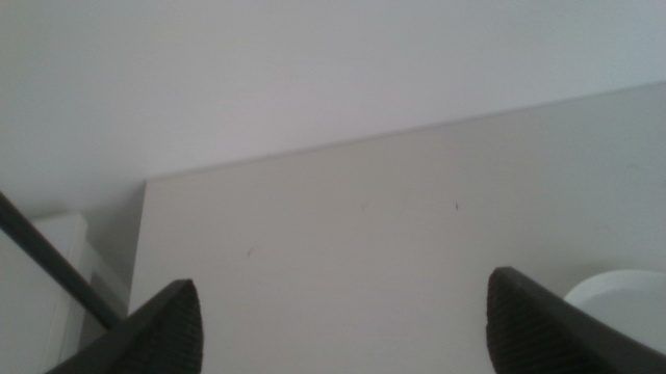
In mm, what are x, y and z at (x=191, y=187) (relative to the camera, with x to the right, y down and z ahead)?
(-202, -3, 652)

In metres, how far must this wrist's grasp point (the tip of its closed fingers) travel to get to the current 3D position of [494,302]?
0.034

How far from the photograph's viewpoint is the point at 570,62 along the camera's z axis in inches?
24.06

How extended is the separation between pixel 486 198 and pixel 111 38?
1.498ft

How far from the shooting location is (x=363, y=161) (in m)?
0.642

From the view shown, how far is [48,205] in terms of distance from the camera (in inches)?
26.30

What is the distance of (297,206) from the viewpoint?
0.603m

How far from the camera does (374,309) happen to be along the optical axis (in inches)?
19.42

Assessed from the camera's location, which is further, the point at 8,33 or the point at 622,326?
the point at 8,33

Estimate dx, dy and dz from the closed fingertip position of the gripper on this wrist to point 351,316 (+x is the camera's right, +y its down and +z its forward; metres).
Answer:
(0.010, 0.104, 0.372)

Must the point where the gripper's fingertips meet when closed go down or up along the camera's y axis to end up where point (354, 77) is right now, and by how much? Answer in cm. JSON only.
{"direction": "up", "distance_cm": 16.7}

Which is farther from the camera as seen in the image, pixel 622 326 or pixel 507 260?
pixel 507 260

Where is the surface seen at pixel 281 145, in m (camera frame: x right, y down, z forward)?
(-0.078, -0.060, 0.650)

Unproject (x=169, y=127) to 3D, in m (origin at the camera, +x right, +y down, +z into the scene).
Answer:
(-0.213, -0.079, 0.597)

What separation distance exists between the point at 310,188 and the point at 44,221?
370 millimetres

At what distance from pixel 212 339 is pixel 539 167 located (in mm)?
438

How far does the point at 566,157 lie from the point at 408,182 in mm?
202

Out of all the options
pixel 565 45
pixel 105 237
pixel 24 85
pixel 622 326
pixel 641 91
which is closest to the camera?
pixel 622 326

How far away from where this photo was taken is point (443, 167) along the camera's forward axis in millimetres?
615

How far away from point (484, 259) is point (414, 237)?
80 mm

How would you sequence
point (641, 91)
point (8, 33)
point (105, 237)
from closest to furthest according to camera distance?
point (8, 33)
point (641, 91)
point (105, 237)

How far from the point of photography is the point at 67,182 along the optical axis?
0.641 m

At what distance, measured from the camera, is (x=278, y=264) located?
0.547 metres

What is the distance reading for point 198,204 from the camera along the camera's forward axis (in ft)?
2.063

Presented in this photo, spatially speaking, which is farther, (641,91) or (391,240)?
(641,91)

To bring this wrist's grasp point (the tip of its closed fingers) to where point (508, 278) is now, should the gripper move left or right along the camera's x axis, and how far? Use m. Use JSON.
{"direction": "right", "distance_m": 0.034}

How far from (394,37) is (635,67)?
33.9 centimetres
